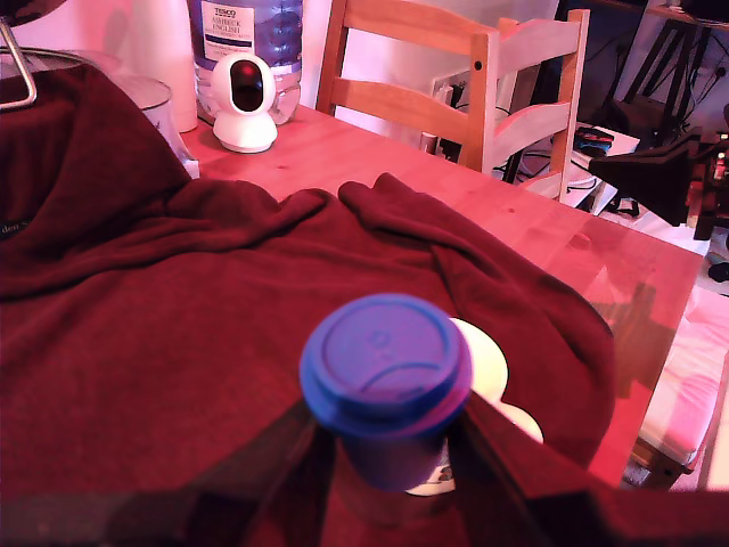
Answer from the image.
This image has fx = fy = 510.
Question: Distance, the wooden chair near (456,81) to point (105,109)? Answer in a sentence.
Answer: The direct distance between the wooden chair near (456,81) and point (105,109) works out to 122.9cm.

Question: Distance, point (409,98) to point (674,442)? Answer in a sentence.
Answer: The direct distance between point (409,98) and point (674,442) works out to 65.2cm.

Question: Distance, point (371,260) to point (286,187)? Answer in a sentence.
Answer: The direct distance between point (371,260) and point (286,187) works out to 18.9cm.

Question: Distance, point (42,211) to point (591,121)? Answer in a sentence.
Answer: The direct distance between point (42,211) and point (591,121) works out to 246.2cm.

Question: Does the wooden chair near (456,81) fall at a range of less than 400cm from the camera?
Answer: Yes

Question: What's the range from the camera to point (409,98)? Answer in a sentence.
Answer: The distance between the camera and point (409,98) comes out to 87.0cm.

